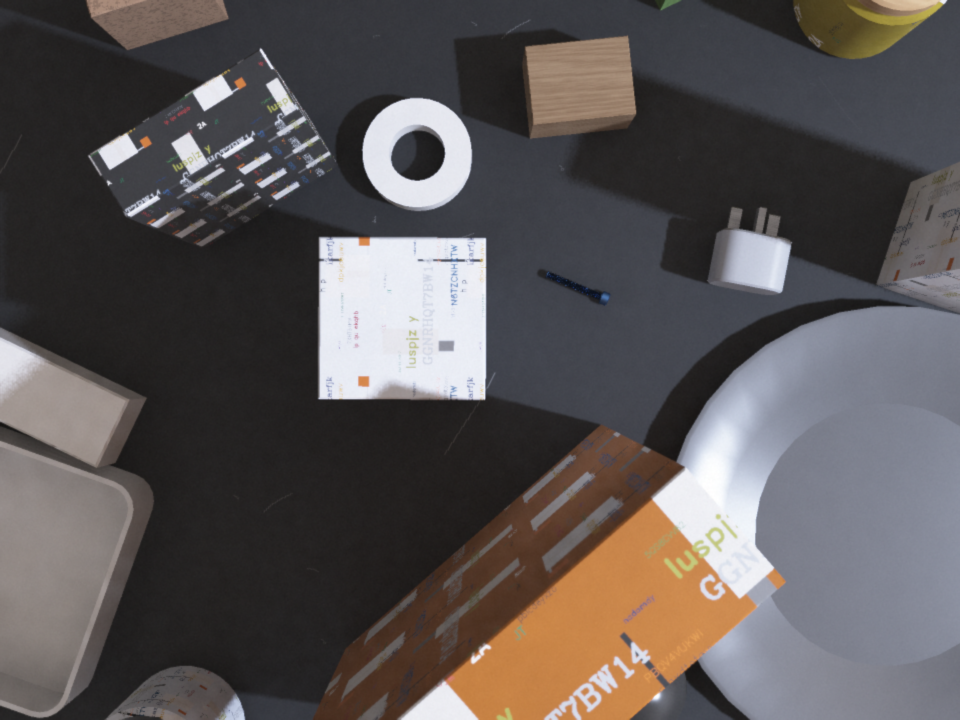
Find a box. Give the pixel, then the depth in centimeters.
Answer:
(563, 601), 44.5 centimeters

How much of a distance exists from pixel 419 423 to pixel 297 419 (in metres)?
0.071

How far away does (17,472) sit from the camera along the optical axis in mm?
752

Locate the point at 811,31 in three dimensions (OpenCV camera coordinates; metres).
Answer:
(0.188, -0.186, 0.738)

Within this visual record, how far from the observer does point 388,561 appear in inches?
29.71

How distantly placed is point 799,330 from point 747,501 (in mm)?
103

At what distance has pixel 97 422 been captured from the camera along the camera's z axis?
0.715 metres

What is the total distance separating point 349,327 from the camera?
55.3 centimetres

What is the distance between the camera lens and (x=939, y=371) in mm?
744

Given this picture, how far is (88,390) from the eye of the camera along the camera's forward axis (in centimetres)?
71.5

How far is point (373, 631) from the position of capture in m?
0.722

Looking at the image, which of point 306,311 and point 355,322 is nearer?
point 355,322

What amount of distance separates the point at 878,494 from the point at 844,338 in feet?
0.307

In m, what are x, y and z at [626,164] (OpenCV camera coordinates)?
(0.085, -0.113, 0.755)

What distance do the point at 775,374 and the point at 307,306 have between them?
0.271 m

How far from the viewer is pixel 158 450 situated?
75.5 cm

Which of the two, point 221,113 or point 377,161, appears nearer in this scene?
point 221,113

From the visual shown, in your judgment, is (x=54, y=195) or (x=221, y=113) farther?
(x=54, y=195)
